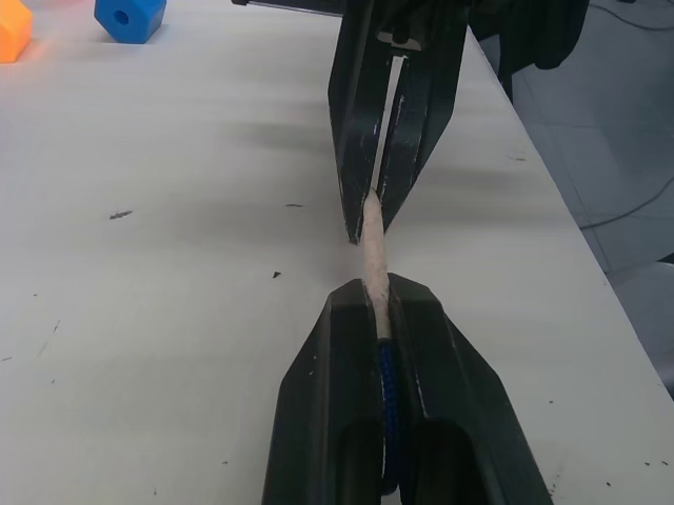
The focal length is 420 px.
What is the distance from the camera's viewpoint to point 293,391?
0.065 metres

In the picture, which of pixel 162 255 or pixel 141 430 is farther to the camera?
pixel 162 255

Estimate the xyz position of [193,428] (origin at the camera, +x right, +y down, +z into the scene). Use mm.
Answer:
(-35, 43, 100)

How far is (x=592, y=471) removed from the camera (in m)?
0.097

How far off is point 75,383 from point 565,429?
127mm

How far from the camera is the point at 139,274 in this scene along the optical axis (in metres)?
0.130

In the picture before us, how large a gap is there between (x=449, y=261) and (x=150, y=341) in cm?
9.3

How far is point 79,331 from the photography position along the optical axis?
11.7 centimetres

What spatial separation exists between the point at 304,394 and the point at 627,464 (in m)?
0.088

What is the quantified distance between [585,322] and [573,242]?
0.034m

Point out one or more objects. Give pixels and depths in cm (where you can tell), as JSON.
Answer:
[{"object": "lace", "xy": [371, 254]}, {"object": "blue block", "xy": [130, 17], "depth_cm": 22.8}]

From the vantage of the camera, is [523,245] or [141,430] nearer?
[141,430]

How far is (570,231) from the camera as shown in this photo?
0.148 metres

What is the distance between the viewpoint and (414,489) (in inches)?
2.38

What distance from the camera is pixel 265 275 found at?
129 mm

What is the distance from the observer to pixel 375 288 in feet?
0.300

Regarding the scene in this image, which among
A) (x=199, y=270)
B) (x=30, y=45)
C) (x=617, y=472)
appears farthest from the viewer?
(x=30, y=45)

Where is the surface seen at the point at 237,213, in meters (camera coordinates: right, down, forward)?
(-0.035, -0.014, 0.147)
